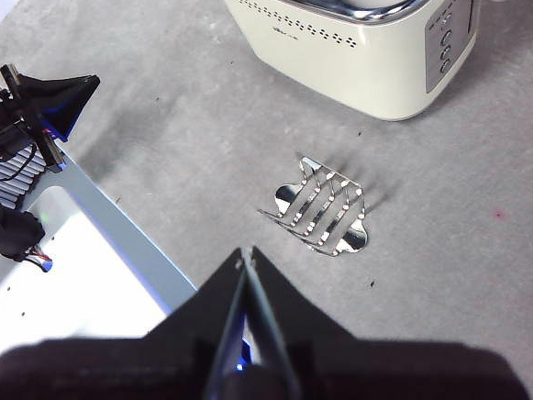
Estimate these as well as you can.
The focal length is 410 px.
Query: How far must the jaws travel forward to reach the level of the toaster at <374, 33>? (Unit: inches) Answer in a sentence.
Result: The toaster at <374, 33> is 8.9 in ahead.
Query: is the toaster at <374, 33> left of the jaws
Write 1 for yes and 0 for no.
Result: 0
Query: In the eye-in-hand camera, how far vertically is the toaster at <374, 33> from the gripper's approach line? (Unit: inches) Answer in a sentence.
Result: Shift 2.4 in up to line up.
